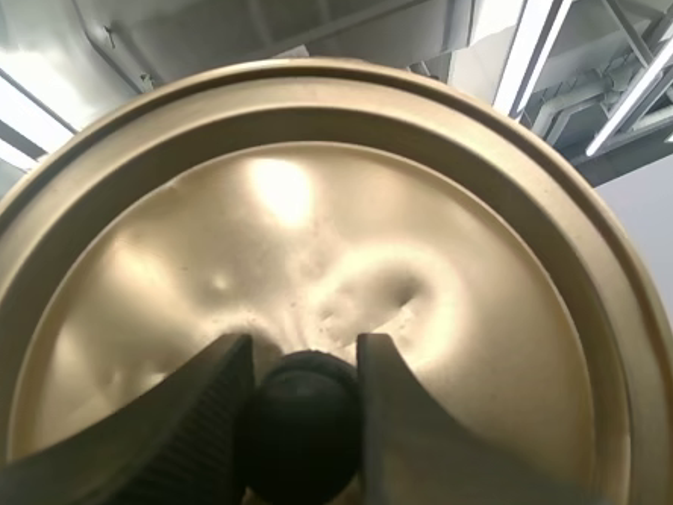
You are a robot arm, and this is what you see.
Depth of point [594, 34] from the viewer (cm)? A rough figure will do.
Roughly 228 centimeters.
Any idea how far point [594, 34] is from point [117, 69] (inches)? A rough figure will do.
About 72 inches apart.
